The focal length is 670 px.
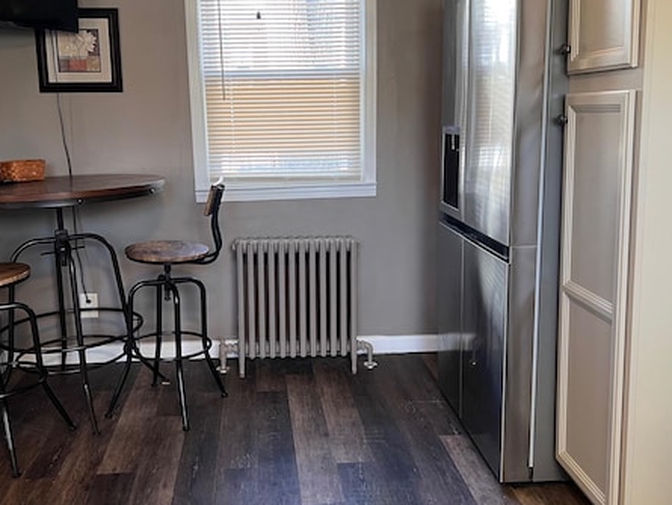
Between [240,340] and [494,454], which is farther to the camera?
[240,340]

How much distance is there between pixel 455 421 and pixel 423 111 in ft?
5.36

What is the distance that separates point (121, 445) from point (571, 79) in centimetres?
222

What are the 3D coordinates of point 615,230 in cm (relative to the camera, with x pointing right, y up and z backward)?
(79, 6, -194)

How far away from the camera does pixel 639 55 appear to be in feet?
5.87

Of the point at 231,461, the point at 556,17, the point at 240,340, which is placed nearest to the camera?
the point at 556,17

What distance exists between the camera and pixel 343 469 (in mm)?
2622

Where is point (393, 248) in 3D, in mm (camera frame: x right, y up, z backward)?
(318, 22, -3776)

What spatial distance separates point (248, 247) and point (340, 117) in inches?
33.9

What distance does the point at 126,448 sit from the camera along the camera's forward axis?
276 cm

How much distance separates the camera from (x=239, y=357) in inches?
139

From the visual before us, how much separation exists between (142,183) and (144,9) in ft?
3.39

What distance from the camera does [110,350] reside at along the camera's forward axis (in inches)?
145

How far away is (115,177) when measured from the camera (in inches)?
126

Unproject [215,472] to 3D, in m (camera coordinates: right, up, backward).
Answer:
(-0.47, -0.85, -2.59)

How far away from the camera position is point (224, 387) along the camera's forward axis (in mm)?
3349

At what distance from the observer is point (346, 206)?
370 centimetres

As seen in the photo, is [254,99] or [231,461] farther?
[254,99]

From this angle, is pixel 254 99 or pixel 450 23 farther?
pixel 254 99

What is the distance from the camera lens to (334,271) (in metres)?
3.55

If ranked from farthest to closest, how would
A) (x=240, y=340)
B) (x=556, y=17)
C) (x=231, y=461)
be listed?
(x=240, y=340), (x=231, y=461), (x=556, y=17)

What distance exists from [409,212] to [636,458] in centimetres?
198

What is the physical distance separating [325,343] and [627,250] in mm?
2009
